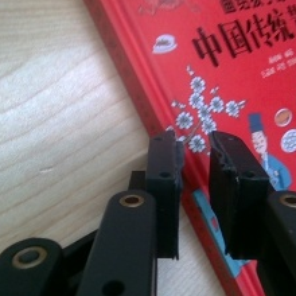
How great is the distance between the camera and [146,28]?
0.345 ft

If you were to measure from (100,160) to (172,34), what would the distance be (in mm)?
55

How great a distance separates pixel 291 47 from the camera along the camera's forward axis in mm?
160

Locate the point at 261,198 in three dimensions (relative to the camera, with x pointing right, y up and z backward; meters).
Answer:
(0.029, -0.013, -0.072)

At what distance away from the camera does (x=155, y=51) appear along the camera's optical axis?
0.345 feet

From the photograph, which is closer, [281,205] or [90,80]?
[281,205]

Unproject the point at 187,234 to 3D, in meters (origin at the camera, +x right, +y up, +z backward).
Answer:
(0.015, -0.032, -0.106)

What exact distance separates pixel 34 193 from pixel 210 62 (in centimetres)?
8.4

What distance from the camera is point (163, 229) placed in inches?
2.99

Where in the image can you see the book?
[284,78]

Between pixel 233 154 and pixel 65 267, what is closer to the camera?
pixel 65 267

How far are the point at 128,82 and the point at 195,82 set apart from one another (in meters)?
0.027

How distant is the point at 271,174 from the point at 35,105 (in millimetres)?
99

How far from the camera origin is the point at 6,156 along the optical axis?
0.093 m

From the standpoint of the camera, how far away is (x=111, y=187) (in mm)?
107

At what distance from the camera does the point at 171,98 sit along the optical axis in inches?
4.10

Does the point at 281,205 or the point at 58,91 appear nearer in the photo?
the point at 281,205

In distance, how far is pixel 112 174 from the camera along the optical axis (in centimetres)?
10.8
